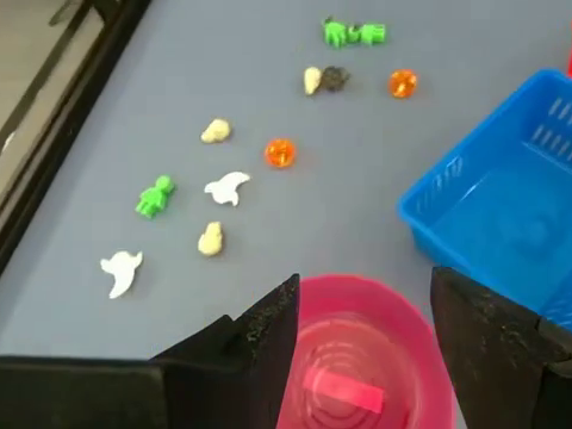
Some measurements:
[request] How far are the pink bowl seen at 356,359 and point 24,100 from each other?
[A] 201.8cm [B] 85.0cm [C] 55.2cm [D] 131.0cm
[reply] [A] 201.8cm
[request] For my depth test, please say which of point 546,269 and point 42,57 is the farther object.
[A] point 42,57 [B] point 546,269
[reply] [A] point 42,57
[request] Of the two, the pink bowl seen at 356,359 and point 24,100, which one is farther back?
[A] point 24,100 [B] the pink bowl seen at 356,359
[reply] [A] point 24,100
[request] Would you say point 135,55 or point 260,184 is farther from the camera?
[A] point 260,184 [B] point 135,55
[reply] [B] point 135,55
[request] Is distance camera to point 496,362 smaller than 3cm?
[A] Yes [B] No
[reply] [B] No
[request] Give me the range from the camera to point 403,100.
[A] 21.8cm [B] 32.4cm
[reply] [B] 32.4cm
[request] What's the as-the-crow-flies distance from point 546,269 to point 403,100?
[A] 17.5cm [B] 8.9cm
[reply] [A] 17.5cm
